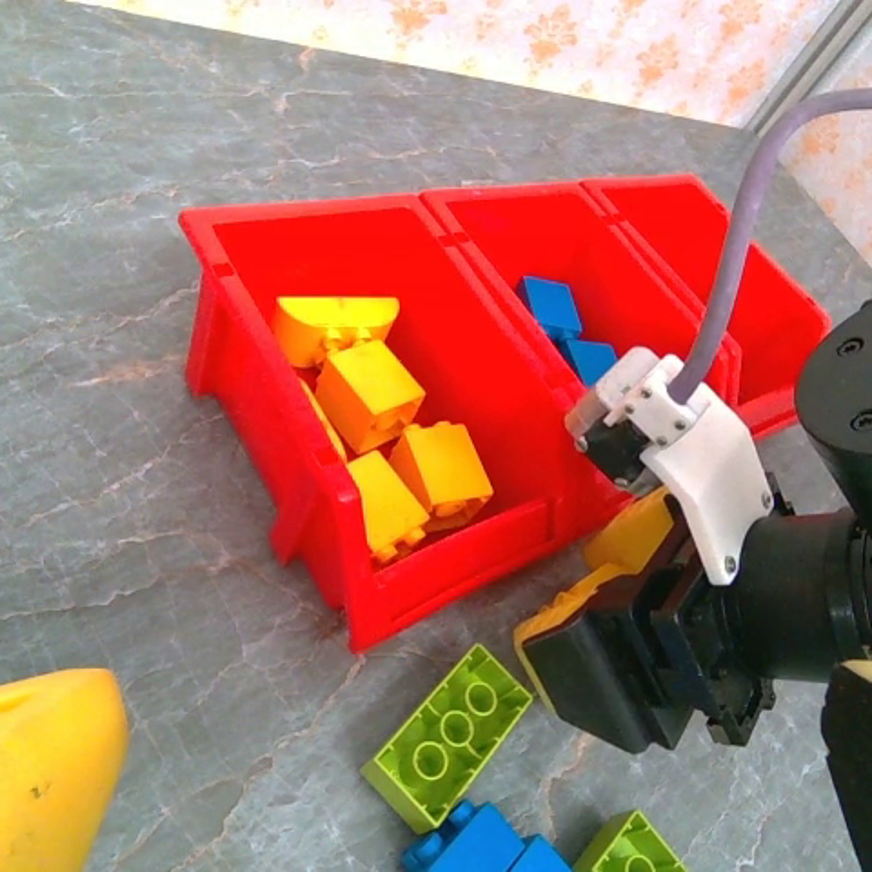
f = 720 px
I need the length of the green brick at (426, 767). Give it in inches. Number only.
2.6
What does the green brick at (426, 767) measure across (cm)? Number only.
3.1
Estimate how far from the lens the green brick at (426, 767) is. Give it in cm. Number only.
26.0
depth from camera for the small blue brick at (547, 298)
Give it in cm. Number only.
41.8
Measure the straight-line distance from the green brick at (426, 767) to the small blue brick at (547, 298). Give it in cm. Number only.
26.4
